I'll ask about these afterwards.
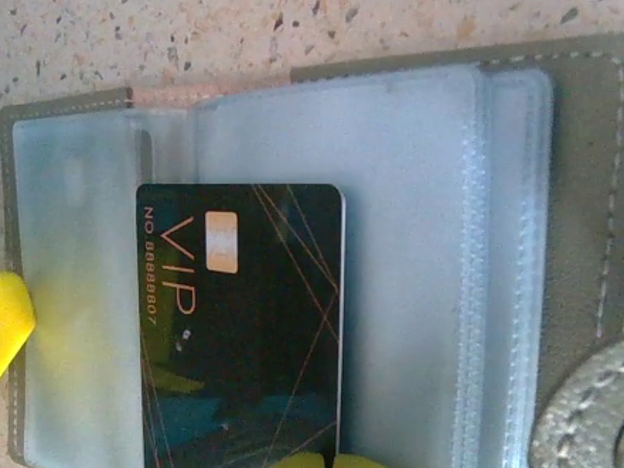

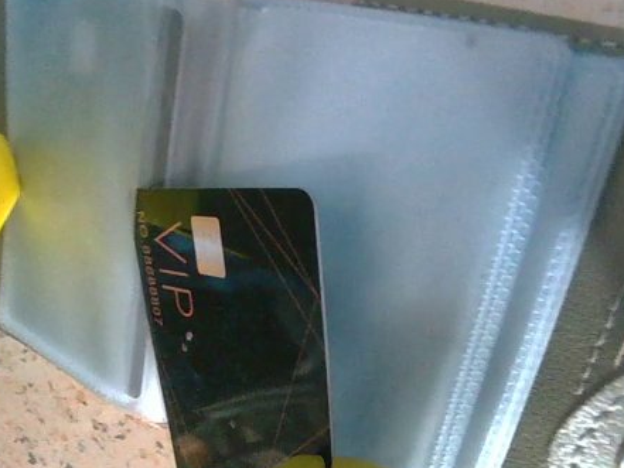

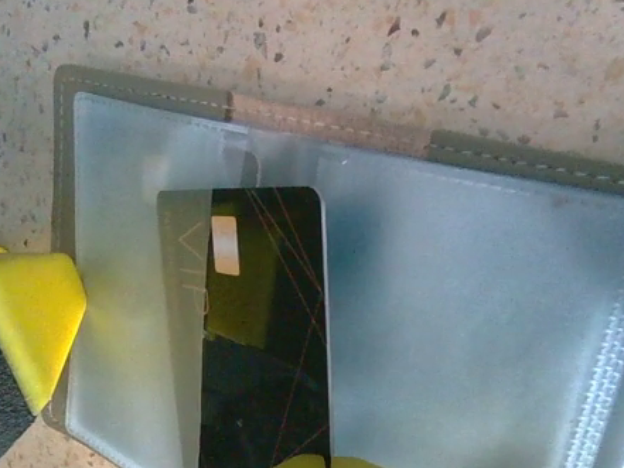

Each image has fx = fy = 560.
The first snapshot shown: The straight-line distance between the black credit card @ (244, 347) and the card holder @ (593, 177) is 2.6 inches.
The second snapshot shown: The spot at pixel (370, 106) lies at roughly 3.9 inches from the camera.
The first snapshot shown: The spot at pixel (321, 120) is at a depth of 3.9 inches.
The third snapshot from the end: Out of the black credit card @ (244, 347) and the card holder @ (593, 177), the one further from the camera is the black credit card.
